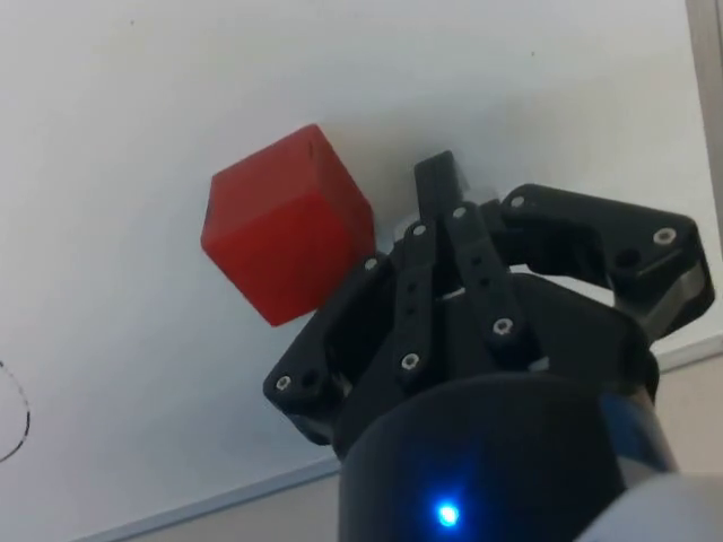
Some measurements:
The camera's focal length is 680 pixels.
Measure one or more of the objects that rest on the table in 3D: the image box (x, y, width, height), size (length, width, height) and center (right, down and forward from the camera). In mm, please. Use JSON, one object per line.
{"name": "red cube", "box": [201, 125, 174, 200], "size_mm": [49, 47, 51], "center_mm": [-26, -21, 271]}

